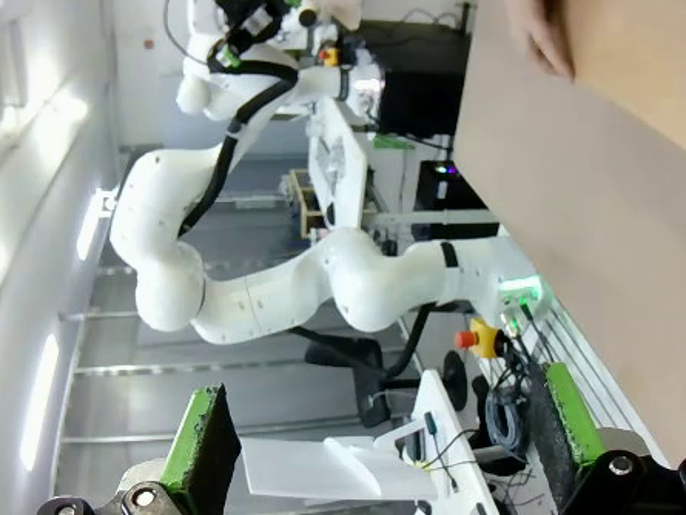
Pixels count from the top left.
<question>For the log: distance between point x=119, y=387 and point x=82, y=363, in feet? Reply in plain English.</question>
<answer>My estimate is 1.2 ft.</answer>
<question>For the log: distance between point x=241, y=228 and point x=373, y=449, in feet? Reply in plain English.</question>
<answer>My estimate is 13.3 ft.</answer>
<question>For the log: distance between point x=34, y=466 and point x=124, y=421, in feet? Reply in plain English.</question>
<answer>My estimate is 2.2 ft.</answer>
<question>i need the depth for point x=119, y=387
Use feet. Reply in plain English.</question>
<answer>10.9 ft or so.</answer>
